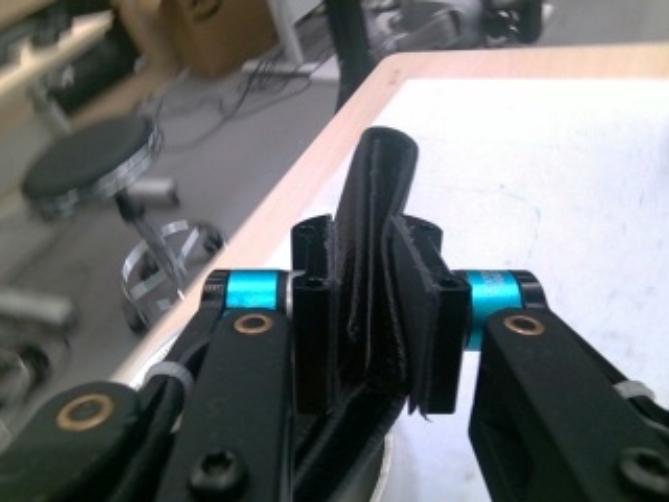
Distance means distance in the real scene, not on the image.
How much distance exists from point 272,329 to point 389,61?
0.670 m

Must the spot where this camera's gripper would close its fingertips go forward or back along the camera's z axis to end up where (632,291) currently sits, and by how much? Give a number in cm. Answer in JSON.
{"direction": "forward", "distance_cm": 18.8}

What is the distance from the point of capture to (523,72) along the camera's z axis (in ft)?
1.758

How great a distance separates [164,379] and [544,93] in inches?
20.24

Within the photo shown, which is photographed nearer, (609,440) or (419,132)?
(609,440)

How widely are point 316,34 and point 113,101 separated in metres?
1.144

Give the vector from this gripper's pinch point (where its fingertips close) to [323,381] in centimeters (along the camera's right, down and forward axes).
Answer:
(-0.9, 2.3, -2.7)

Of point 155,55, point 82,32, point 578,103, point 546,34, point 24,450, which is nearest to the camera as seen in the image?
point 24,450

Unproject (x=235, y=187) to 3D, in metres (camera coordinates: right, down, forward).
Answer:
(-0.369, -0.236, 1.670)

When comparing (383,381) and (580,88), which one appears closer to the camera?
(383,381)

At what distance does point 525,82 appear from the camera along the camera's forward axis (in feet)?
1.646

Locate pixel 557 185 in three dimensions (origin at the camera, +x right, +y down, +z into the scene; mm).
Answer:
(185, -55, 382)

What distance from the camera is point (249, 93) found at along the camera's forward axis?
2209 millimetres

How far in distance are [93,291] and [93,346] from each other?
241 millimetres

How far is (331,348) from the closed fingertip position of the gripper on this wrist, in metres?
0.033

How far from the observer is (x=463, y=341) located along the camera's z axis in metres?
0.083

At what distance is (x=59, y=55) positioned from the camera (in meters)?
1.168

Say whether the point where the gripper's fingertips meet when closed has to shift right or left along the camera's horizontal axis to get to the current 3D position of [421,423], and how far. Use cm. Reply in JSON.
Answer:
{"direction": "right", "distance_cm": 4.5}

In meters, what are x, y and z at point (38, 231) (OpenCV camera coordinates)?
(-1.199, -0.080, 1.793)

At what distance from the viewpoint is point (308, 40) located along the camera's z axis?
2.433 m

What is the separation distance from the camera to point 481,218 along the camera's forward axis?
37.6 cm

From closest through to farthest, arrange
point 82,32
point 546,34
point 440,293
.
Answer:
point 440,293, point 82,32, point 546,34

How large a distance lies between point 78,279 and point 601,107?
158.1 cm

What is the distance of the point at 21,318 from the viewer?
4.633 ft

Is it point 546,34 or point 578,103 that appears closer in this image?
point 578,103

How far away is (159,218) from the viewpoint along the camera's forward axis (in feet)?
5.413

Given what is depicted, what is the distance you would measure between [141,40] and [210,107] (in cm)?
61.9
